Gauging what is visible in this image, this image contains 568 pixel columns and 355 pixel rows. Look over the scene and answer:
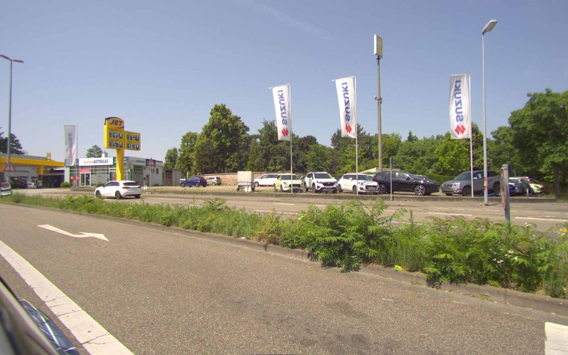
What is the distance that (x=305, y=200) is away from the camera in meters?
19.3

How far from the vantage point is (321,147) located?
6881 centimetres

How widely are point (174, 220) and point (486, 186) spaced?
16832 millimetres

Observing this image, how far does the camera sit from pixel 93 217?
11858 millimetres

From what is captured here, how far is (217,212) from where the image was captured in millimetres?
9050

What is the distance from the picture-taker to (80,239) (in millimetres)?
7649

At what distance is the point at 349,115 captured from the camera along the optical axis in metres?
19.6

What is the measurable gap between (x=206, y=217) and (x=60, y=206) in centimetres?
1112

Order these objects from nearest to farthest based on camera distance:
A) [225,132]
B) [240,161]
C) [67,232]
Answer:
[67,232]
[225,132]
[240,161]

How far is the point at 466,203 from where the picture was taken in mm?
18057

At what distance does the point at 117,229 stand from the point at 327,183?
48.3ft

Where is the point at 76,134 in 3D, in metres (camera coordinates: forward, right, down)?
(37.41, -25.76, -5.19)

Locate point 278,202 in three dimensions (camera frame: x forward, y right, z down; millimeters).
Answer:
(18574, -80, 1566)

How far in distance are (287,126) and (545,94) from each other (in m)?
17.9

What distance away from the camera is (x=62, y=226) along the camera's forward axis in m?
9.98

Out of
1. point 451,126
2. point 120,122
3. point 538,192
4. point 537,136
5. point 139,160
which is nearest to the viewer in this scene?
point 451,126

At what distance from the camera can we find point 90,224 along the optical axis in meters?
10.4

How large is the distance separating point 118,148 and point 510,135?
37819mm

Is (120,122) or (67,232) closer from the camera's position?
(67,232)

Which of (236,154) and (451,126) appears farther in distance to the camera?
(236,154)

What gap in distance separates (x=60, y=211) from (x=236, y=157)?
53.5m

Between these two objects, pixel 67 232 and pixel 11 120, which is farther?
pixel 11 120

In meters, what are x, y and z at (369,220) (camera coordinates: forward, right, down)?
(4.76, 1.46, 0.69)
